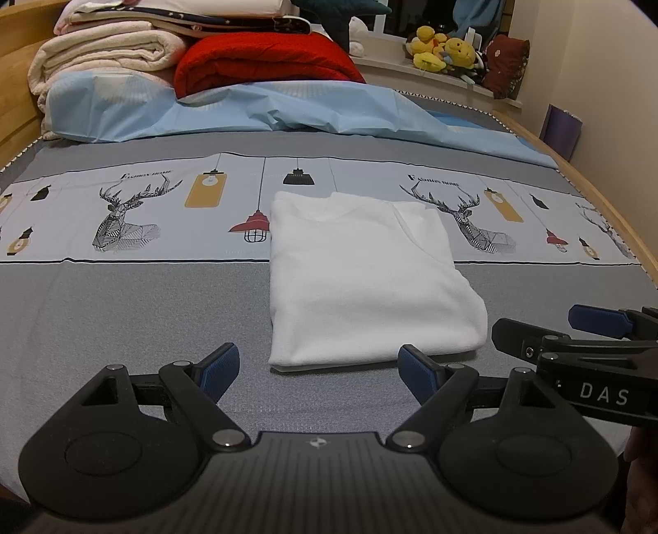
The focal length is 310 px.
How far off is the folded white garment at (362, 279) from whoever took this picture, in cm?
Looks like 32.7 cm.
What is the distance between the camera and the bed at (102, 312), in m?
Around 0.313 m.
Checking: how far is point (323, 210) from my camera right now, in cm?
It's 45.3 cm away.
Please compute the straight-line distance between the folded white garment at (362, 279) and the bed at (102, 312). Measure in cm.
~32.3 cm
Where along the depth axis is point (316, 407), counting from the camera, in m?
0.271 m from the camera.
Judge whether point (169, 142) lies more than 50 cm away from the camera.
Yes.
